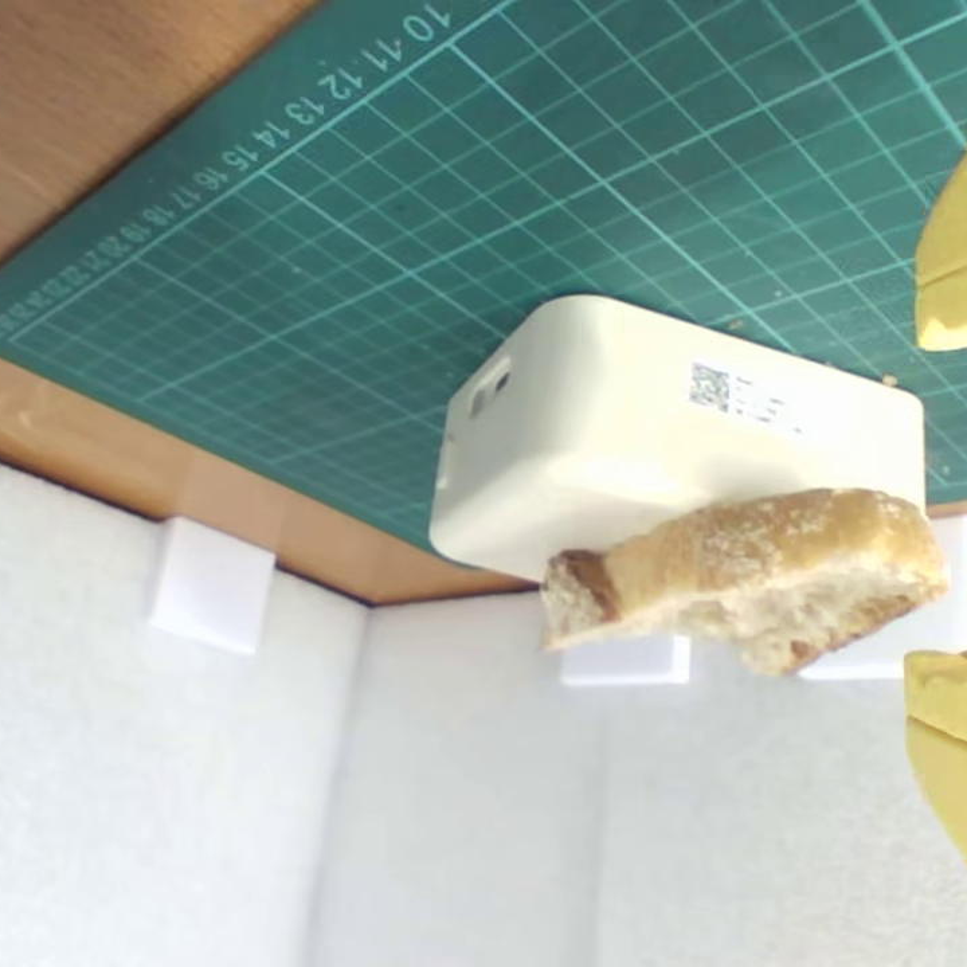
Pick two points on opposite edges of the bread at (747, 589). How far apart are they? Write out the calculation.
True size: about 13.1 cm
Edges: (547, 619), (944, 560)
Apparent size = sqrt((944 - 547)^2 + (619 - 560)^2) = 401 px
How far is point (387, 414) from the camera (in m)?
0.421
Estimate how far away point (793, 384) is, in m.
0.321
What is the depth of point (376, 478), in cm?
49.0
